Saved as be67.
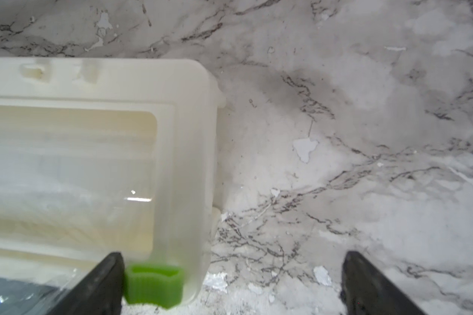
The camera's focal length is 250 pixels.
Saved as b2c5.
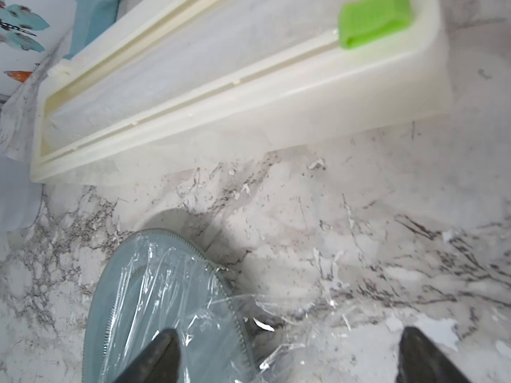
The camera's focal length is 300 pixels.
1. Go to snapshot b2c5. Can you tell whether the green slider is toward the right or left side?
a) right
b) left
a
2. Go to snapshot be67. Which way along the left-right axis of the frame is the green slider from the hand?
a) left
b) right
a
